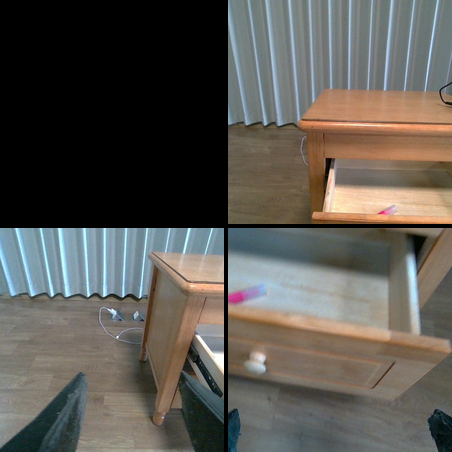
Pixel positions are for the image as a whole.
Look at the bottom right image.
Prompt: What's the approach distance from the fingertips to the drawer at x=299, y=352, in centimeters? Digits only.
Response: 14.0

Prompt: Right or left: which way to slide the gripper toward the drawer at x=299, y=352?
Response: left

